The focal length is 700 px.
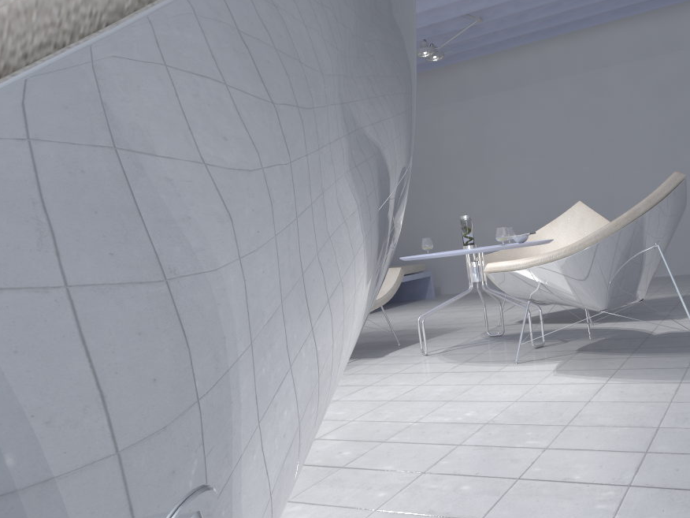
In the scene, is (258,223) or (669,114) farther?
(669,114)

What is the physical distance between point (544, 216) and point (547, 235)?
107 inches

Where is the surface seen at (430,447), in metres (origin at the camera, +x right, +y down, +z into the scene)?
(0.25, 0.55, 2.02)

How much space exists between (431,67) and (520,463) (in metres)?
6.29

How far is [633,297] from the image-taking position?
3.08 meters

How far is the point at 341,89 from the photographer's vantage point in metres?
0.29

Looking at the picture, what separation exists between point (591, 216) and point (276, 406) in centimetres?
462

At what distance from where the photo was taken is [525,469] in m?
1.73

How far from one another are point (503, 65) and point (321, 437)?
20.3 ft

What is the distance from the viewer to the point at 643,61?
6.84 m

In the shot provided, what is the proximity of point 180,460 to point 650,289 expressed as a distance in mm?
6012

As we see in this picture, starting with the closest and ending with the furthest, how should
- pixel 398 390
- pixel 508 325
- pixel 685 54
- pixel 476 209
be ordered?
pixel 398 390
pixel 508 325
pixel 685 54
pixel 476 209

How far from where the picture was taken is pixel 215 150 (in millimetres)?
236

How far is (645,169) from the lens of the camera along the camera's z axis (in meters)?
6.89

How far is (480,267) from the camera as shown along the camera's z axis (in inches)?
148

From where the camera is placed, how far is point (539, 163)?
7.42 meters

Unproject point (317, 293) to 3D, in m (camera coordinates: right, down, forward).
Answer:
(-0.01, 0.02, 0.35)

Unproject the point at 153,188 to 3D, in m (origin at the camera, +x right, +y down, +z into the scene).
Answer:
(-0.06, -0.02, 0.22)

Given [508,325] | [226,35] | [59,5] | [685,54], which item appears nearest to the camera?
[59,5]

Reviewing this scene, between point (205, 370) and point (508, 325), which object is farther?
point (508, 325)

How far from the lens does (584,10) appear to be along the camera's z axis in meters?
6.33

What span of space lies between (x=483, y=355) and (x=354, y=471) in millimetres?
1770

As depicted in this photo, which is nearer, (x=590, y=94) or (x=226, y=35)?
(x=226, y=35)
